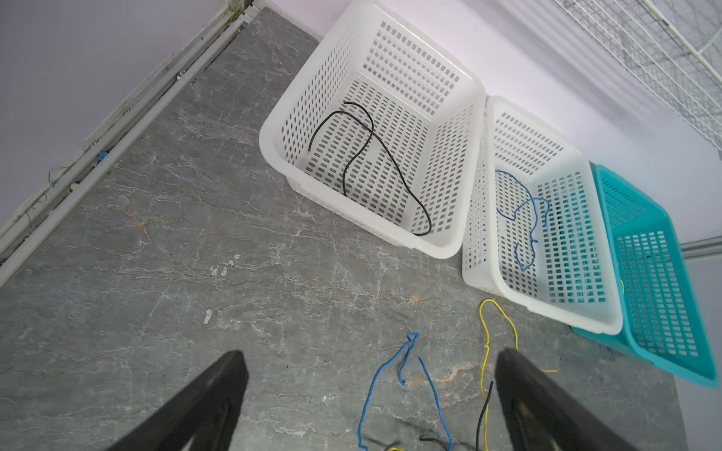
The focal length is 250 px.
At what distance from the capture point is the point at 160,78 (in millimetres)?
392

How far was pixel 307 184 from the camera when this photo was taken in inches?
10.40

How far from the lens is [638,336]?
1.785ft

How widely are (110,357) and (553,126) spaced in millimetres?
755

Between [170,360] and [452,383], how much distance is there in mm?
354

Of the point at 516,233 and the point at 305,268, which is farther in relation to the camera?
the point at 516,233

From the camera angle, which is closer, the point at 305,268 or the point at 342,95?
the point at 305,268

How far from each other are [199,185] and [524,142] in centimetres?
58.0

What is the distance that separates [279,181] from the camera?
1.199 ft

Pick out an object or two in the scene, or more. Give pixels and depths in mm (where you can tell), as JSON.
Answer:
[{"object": "teal basket", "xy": [656, 281], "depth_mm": 557}, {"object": "blue cable", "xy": [374, 382]}]

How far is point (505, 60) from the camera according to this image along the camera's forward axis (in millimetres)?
453

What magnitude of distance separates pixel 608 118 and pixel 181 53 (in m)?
0.774

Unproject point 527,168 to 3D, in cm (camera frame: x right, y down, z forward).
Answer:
(36.1, -11.1, 56.6)

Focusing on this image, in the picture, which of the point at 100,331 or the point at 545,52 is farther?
the point at 545,52

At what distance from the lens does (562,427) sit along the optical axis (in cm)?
6.4

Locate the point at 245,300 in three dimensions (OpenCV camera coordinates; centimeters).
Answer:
(-14.3, 8.7, 30.3)

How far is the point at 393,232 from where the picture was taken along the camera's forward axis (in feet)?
0.936

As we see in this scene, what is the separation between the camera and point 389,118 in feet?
1.576
